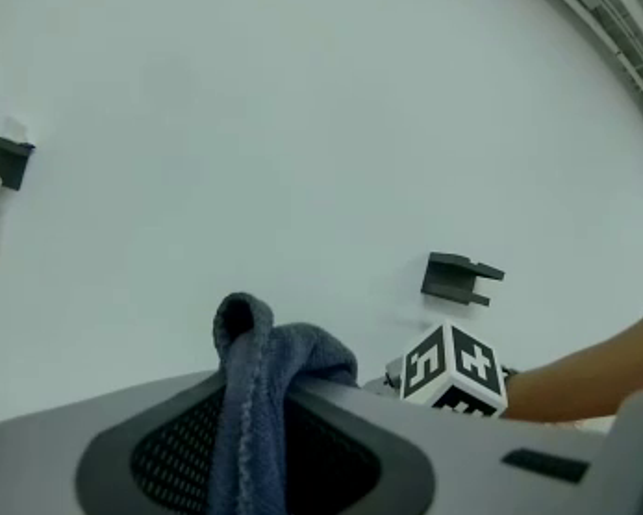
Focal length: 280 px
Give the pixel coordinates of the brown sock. I can't tell, because I don't see any brown sock.
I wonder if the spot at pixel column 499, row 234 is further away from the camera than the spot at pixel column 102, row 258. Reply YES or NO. YES.
